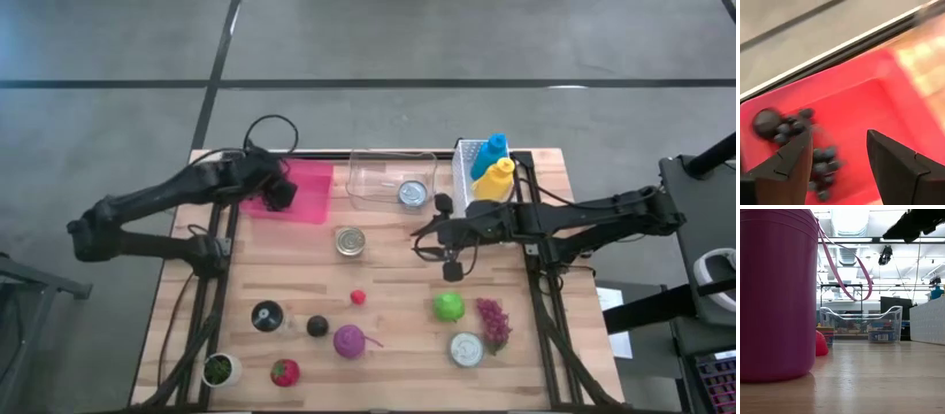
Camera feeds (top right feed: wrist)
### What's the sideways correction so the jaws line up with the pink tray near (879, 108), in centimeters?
8.3 centimeters to the right

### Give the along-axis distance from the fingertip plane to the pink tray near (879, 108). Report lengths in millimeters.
196 millimeters

